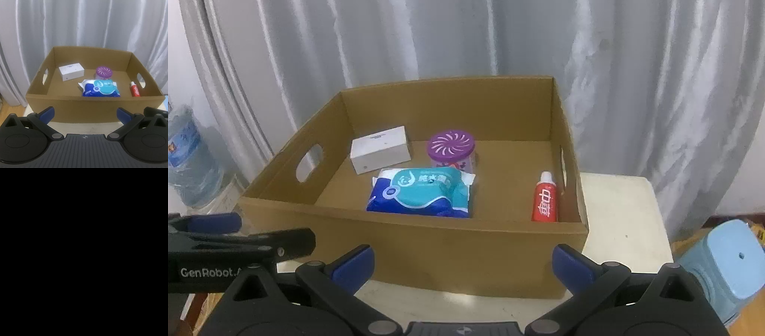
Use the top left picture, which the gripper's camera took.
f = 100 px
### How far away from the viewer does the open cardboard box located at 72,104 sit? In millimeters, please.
Approximately 195 millimeters.

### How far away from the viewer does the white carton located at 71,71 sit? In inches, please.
Roughly 14.5 inches from the viewpoint.

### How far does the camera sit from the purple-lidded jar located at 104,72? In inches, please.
13.9 inches from the camera.

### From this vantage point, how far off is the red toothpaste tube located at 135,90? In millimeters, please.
It's 341 millimeters away.

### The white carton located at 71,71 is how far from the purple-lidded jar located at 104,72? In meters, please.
Best guess: 0.125 meters.

